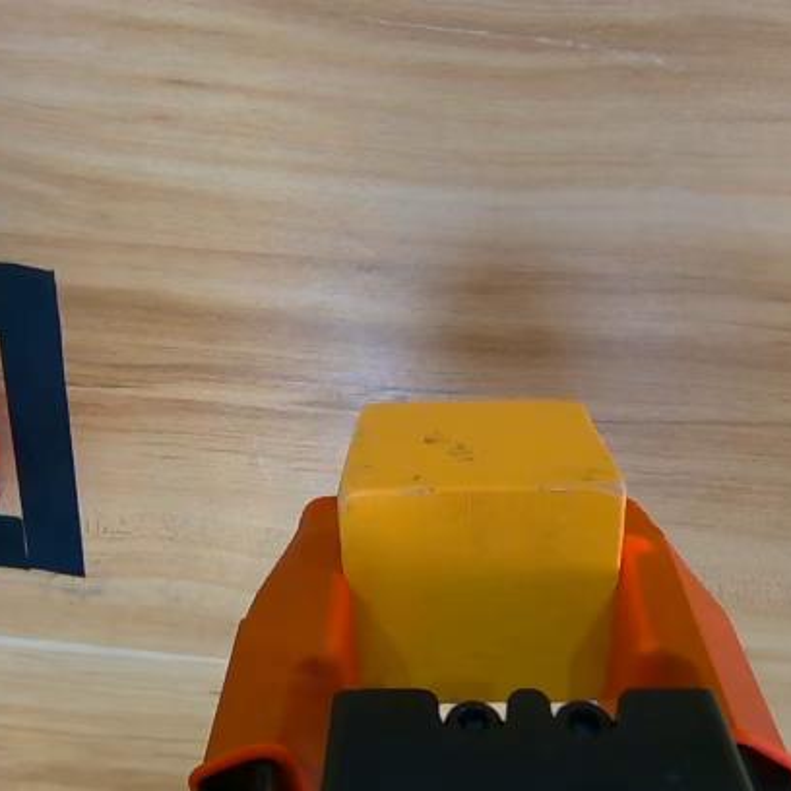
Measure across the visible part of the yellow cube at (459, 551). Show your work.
Real size ≈ 4.2 cm
Edges: (342, 551), (619, 551)
Size in the image = 619 - 342 = 277 px
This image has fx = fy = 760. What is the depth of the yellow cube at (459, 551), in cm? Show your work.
Distance = focal length · real size / size in the image = 760 · 4.2 / 277 = 11.5 cm
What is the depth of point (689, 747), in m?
0.08
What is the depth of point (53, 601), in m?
0.26
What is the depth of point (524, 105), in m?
0.20
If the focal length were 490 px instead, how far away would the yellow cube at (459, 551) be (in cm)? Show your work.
Distance = focal length · real size / size in the image = 490 · 4.2 / 277 = 7.4 cm
